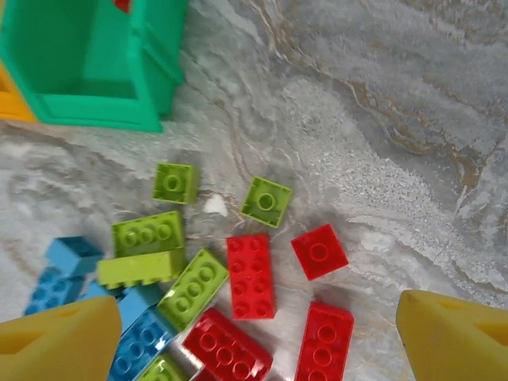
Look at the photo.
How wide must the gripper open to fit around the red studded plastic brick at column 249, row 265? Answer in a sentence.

I'd say 3.2 cm.

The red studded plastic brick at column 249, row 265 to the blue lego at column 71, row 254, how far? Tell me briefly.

About 15.0 cm.

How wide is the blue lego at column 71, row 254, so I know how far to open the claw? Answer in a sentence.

That'd be about 4.3 cm.

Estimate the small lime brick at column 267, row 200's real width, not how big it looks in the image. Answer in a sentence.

That'd be about 3.1 cm.

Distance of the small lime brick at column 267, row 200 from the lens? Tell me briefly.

24.2 cm from the camera.

